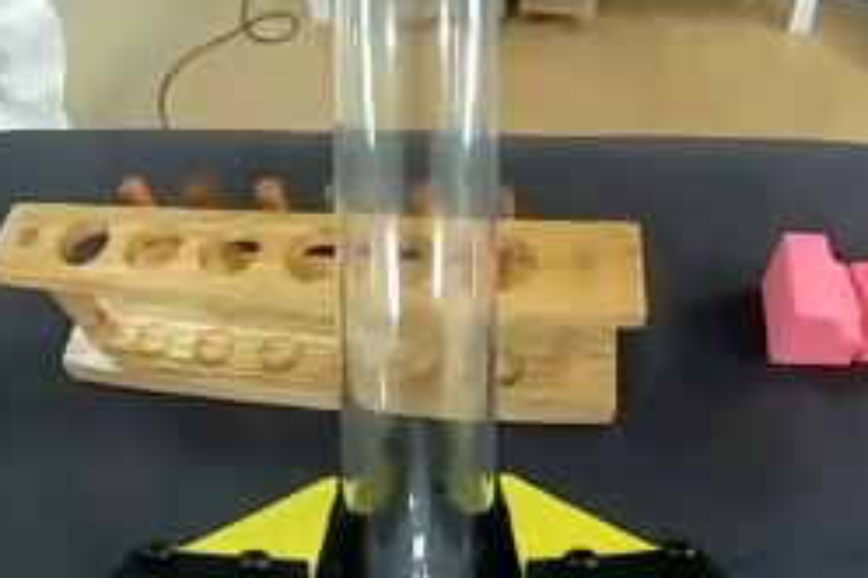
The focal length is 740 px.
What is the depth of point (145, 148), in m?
0.39
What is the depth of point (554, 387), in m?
0.28
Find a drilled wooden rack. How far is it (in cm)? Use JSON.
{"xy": [211, 303], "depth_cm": 23.8}
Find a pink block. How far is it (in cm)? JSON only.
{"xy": [810, 292], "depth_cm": 26.6}
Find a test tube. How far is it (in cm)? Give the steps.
Position in the image: (421, 274)
Opposite edges: (341, 257), (495, 257)
Apparent span = 495 - 341 = 154 px
True span: about 2.0 cm
Depth = focal length * true span / apparent span = 740 * 2.0 / 154 = 9.6 cm
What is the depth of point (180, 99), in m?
1.64
